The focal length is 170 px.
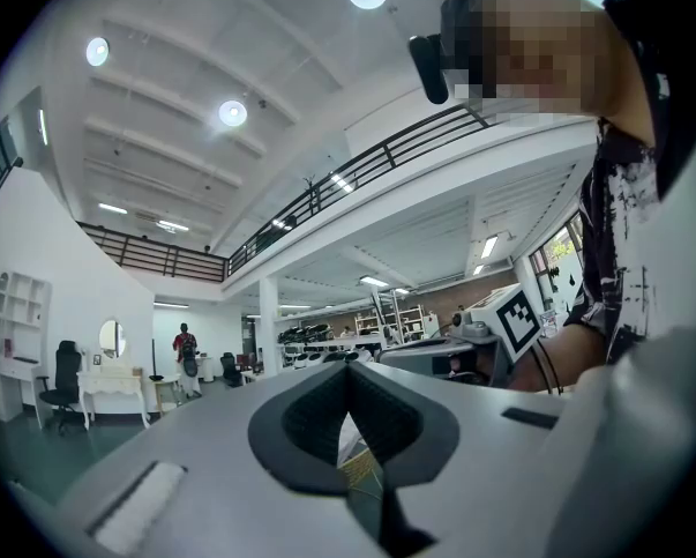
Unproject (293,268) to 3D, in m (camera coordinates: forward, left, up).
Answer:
(2.847, 0.913, 0.174)

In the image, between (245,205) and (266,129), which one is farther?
(245,205)

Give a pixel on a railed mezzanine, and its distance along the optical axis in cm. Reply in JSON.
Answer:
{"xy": [352, 173], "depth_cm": 260.4}

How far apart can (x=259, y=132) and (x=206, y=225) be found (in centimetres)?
479.3

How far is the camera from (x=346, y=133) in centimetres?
289.1

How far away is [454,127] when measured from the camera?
69.27 inches

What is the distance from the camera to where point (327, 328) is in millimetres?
2520

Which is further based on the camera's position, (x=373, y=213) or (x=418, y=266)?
(x=418, y=266)

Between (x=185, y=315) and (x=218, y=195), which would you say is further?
(x=218, y=195)

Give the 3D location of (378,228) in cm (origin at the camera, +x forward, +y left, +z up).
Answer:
(204.2, -36.4, 61.3)

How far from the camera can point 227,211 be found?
546.2 centimetres

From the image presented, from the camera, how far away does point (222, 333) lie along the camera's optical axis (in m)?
4.883

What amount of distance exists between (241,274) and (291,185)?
349.0cm

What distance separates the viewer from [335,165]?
513.3 centimetres

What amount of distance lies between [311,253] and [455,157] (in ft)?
6.923

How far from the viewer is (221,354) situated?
465.9 centimetres

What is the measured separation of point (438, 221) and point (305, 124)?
13.405 ft

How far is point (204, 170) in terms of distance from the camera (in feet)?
12.820
